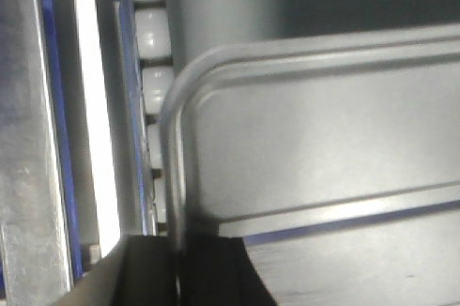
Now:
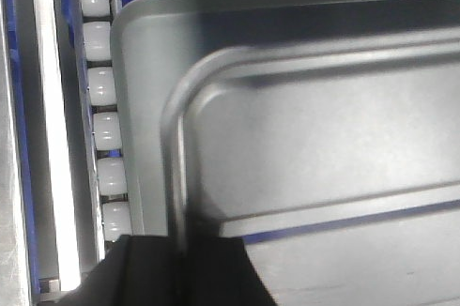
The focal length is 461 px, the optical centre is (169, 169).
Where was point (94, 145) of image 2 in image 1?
[143, 107]
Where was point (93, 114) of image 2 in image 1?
[141, 69]
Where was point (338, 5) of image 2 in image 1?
out of view
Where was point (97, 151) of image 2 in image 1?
[146, 115]
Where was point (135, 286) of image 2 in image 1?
on the gripper
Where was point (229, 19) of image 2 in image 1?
out of view
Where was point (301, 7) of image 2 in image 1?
out of view
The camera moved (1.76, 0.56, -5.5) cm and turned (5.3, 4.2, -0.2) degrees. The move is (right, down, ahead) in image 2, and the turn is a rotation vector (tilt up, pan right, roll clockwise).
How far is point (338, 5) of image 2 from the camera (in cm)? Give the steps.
Same point in image 1: out of view, so can't triangulate
Estimated depth ≈ 38.4 cm
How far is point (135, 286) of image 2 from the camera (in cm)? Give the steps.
Same point in image 1: it moves with the camera, so can't triangulate
Estimated depth ≈ 9.4 cm
